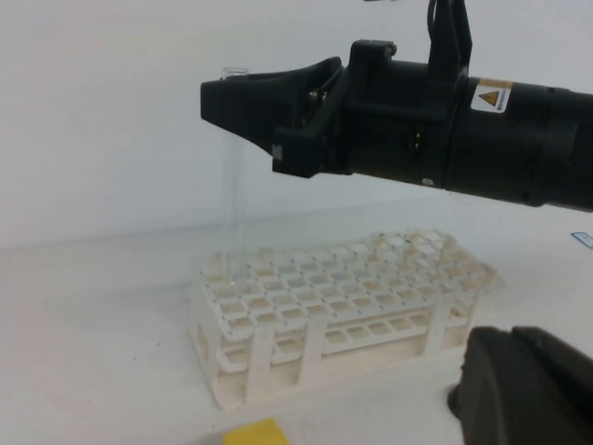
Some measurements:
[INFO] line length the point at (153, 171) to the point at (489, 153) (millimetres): 400
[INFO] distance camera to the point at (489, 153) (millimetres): 270
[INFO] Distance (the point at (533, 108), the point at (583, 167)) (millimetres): 35
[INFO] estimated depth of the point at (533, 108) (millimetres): 265
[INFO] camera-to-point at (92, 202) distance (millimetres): 581
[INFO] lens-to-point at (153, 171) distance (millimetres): 590
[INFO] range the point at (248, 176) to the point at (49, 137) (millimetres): 203
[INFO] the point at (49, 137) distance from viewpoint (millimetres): 540
